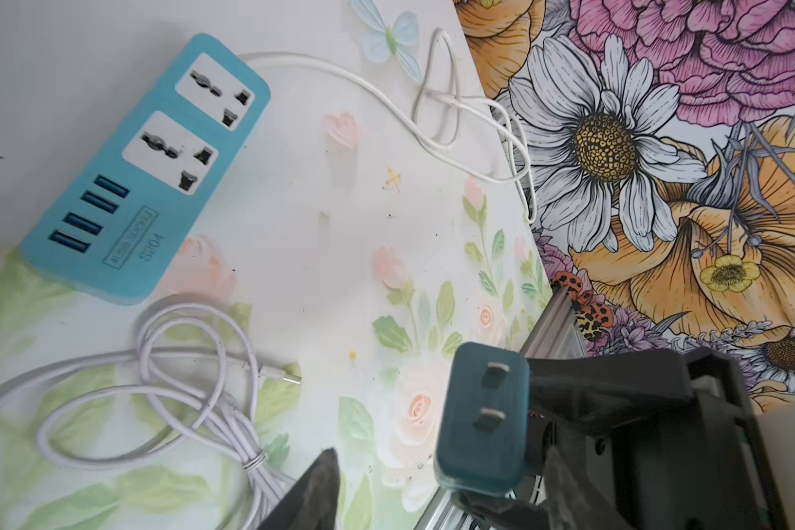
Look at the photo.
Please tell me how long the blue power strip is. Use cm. 16.1 centimetres
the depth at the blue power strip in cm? 16.5 centimetres
